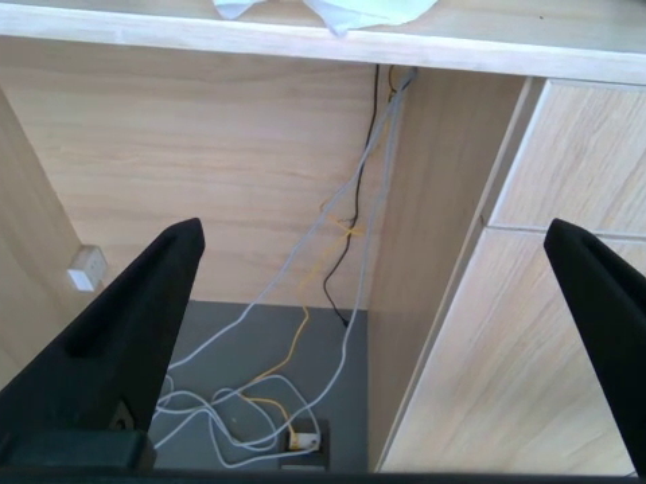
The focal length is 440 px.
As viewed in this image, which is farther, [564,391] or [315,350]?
[315,350]

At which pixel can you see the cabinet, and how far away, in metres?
(615, 202), 0.348 metres

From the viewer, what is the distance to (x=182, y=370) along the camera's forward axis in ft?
3.614

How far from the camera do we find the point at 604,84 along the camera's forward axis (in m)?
0.271

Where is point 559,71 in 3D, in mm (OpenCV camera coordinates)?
(146, -105, 266)

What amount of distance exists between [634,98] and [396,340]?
506mm

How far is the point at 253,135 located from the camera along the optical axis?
85.7 centimetres

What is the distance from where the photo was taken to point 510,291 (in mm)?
417

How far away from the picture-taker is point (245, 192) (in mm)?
958

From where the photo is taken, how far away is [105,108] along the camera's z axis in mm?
844

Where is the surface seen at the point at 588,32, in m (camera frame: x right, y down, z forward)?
(0.165, -0.129, 0.267)

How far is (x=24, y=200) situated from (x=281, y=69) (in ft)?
1.884

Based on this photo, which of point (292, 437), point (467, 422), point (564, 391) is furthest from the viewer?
point (292, 437)

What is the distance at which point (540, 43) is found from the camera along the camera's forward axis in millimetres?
257

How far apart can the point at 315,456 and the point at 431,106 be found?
790 millimetres

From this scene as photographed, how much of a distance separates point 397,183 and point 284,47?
1.748 ft

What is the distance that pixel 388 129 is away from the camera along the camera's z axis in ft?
2.620

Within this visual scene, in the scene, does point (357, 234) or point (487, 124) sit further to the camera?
point (357, 234)
